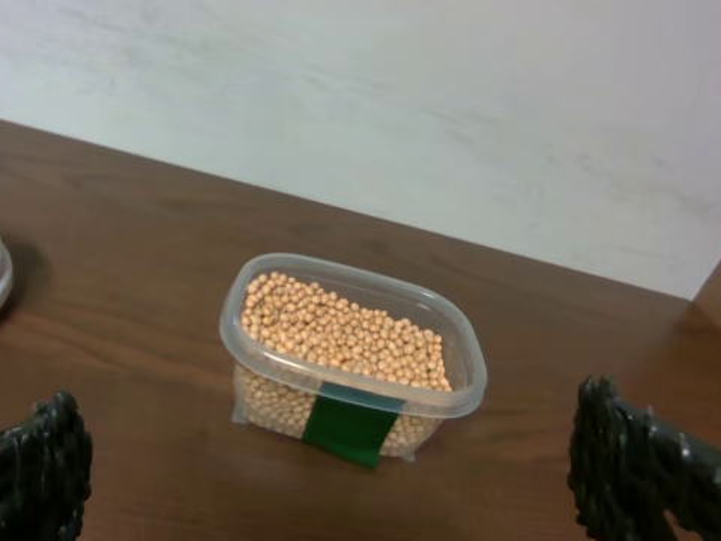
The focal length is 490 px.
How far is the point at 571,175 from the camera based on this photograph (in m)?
0.63

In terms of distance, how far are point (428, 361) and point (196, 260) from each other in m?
0.23

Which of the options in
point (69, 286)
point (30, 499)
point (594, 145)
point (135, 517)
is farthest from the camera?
point (594, 145)

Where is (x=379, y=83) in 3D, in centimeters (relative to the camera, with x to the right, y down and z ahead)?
(2.0, -21.3, 55.8)

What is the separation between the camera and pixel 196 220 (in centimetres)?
48.9

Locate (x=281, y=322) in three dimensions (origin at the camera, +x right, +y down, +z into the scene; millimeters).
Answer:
(-48, 31, 293)

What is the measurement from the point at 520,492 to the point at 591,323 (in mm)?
306

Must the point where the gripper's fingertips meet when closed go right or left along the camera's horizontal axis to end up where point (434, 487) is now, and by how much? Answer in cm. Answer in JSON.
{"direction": "right", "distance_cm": 5.3}

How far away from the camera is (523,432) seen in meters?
0.36

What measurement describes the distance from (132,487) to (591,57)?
23.77 inches

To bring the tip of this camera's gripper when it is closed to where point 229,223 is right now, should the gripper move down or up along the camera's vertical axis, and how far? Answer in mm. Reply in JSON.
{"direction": "up", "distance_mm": 84}

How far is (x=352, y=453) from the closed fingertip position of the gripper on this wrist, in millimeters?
214

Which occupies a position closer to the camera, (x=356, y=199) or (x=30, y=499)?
(x=30, y=499)

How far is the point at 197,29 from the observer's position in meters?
0.52

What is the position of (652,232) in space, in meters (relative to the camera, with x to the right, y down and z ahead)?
(0.385, -0.051, 0.676)

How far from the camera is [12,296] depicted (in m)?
0.33

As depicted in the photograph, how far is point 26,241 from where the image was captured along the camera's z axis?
38.1cm

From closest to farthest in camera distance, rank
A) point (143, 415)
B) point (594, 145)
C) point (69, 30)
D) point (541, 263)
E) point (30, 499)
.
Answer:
point (30, 499) < point (143, 415) < point (69, 30) < point (594, 145) < point (541, 263)

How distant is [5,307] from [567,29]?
59.7cm

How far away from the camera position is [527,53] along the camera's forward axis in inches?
21.86

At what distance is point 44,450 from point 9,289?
29.3 cm

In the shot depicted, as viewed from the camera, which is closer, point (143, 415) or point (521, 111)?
point (143, 415)

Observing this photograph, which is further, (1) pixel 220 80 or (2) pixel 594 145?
(2) pixel 594 145

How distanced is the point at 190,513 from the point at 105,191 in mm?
370

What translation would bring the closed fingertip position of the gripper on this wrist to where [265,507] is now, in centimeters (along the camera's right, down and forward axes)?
(-4.2, 9.1, 15.9)

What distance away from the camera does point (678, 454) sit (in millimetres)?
70

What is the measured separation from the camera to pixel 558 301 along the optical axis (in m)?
0.59
